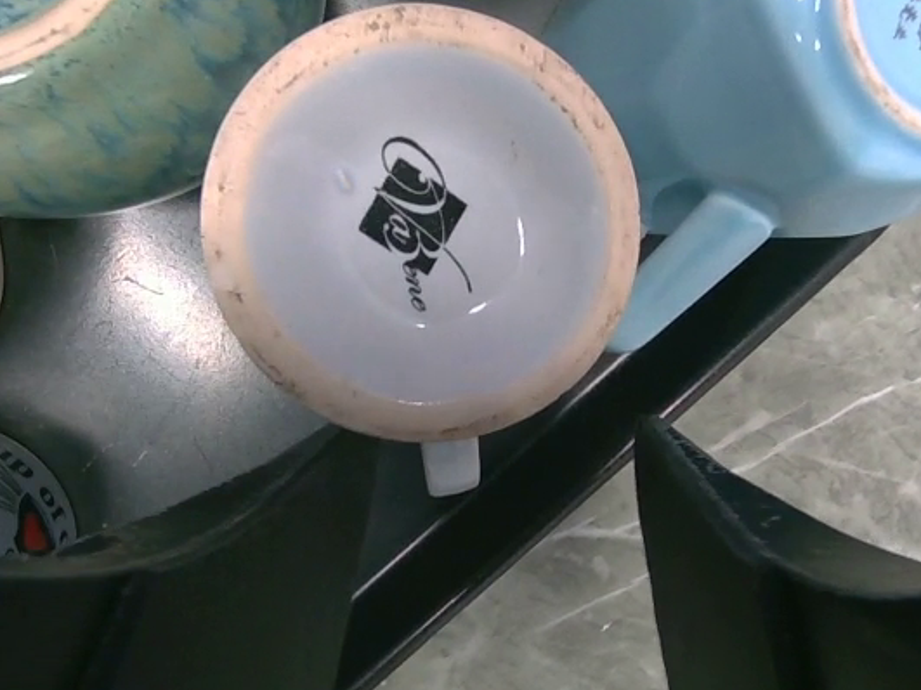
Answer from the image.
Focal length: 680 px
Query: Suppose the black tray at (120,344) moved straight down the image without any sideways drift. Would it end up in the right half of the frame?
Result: no
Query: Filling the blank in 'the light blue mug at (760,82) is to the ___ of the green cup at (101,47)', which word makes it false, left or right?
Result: left
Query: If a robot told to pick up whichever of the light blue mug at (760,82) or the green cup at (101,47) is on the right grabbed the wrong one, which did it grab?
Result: the green cup
